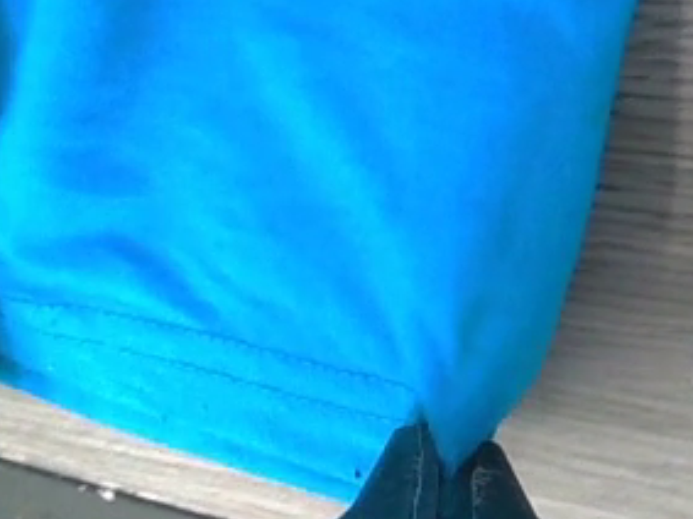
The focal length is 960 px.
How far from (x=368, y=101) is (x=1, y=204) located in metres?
0.069

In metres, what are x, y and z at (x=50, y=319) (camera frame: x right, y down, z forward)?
(-0.054, 0.011, 0.183)

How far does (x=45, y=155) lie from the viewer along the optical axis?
15.8 cm

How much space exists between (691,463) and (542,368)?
2.8 cm

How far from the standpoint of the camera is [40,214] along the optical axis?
16.5cm

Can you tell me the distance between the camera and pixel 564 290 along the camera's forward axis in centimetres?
13.5

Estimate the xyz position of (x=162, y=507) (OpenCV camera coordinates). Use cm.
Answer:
(-4.1, 5.6, 21.8)

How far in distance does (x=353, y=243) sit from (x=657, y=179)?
0.148ft

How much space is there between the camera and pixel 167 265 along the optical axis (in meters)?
0.163

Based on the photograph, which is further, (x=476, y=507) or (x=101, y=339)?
(x=101, y=339)

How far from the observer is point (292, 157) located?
14.3 centimetres

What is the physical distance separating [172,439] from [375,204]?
2.91 inches

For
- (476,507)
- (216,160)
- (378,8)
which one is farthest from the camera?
(216,160)

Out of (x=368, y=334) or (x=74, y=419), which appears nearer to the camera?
(x=368, y=334)

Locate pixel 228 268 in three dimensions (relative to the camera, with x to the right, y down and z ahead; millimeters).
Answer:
(-18, 2, 158)

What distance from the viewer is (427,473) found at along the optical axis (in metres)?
0.122

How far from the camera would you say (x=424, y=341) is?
14.3 centimetres

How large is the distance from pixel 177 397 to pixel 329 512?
3.9cm

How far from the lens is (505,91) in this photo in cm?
12.2

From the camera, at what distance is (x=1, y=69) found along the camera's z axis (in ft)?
0.522

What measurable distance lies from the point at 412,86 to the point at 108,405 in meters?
0.097

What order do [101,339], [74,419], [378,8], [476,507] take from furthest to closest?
[74,419]
[101,339]
[378,8]
[476,507]
